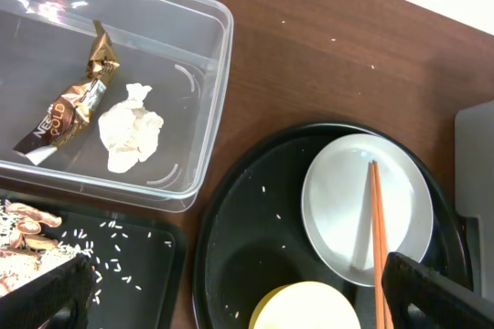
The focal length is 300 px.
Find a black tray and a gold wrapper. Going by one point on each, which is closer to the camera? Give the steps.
Black tray: at (255, 254), depth ~ 33.9 cm
Gold wrapper: at (72, 108), depth ~ 29.4 cm
Comparison: 29.4 < 33.9
Answer: gold wrapper
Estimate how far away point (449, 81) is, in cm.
48.3
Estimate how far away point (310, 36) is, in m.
0.43
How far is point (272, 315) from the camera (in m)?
0.28
